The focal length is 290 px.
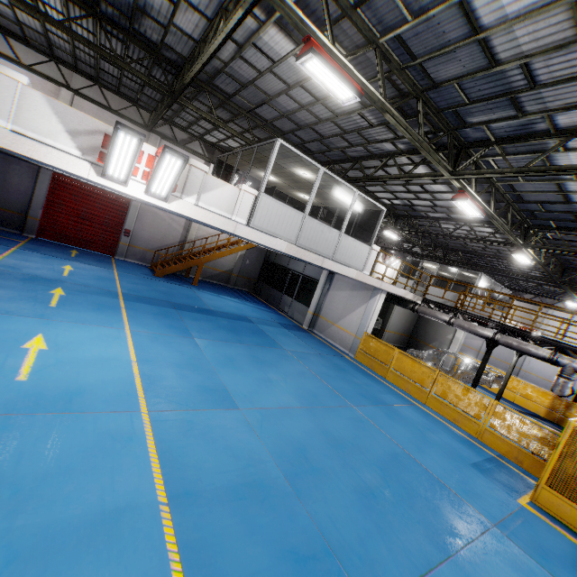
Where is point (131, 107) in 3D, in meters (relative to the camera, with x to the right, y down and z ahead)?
(-9.13, -10.49, 16.75)

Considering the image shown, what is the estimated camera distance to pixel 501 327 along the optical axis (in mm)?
13094

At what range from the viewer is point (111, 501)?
3.63 m

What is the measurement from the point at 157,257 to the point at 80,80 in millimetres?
10147

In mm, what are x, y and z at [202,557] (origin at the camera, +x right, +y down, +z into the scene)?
(-1007, 3148, 3375)

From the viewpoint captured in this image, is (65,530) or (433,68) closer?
(65,530)

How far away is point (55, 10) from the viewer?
1034cm

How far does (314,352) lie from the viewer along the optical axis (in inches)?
521

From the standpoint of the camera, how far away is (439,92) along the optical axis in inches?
305

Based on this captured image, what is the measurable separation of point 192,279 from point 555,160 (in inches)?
752

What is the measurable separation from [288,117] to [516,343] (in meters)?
13.4

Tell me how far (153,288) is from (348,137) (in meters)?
11.4

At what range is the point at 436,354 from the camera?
58.3 ft

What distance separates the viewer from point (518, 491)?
7449mm

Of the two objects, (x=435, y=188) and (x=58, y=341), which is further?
(x=435, y=188)

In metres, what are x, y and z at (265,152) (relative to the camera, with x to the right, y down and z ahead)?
(-0.87, -5.16, 10.97)

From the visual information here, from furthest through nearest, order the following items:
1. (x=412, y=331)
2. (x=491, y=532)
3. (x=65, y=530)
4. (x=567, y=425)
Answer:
1. (x=412, y=331)
2. (x=567, y=425)
3. (x=491, y=532)
4. (x=65, y=530)

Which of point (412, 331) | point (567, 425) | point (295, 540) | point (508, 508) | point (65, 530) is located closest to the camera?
point (65, 530)

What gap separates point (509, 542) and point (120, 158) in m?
11.5

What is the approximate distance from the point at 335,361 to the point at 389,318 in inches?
411

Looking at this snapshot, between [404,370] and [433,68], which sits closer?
[433,68]

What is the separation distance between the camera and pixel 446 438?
911cm

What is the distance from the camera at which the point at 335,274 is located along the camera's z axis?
1728cm
